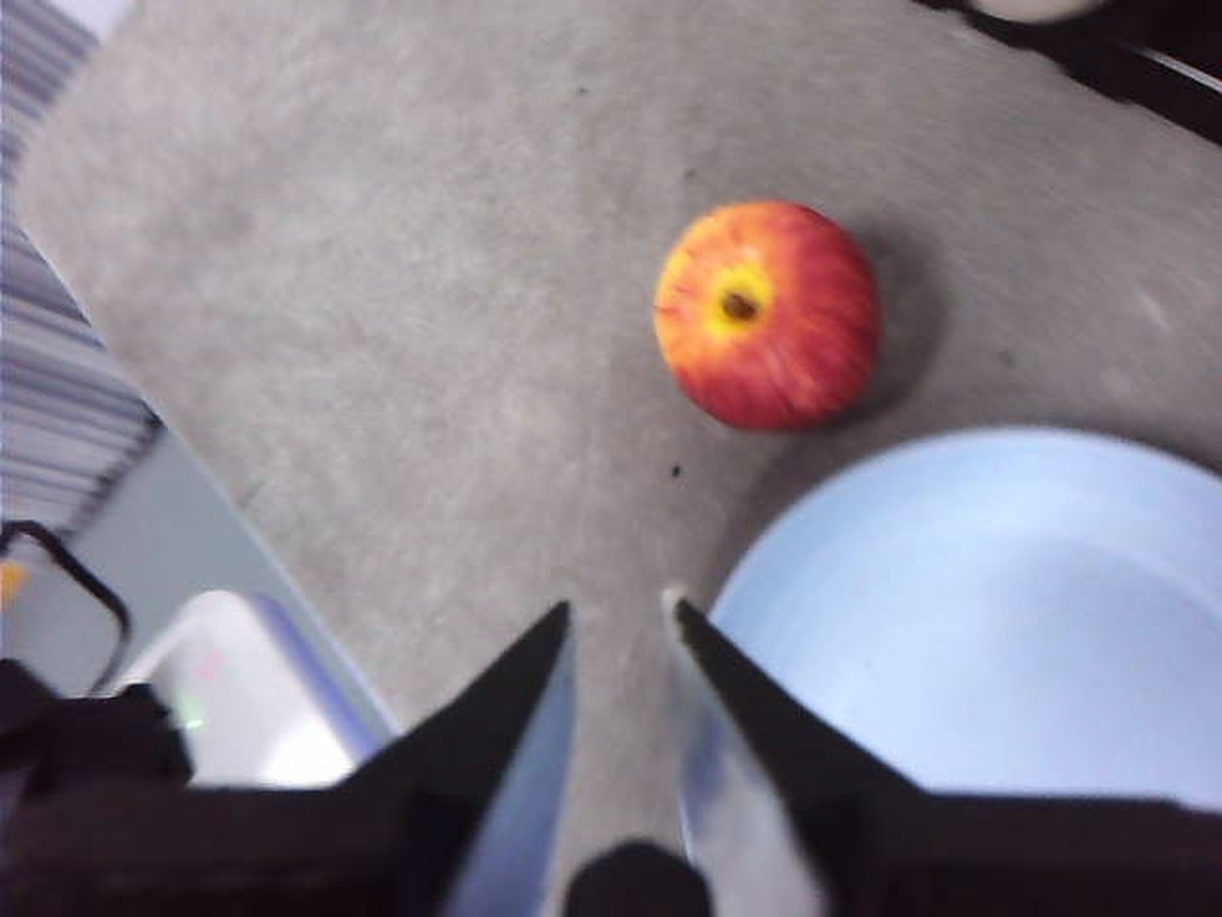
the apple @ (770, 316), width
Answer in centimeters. The apple @ (770, 316): about 7.1 centimeters.
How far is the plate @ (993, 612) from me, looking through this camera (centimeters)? Approximately 27.2 centimeters.
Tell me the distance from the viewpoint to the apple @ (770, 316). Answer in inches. Approximately 10.2 inches.
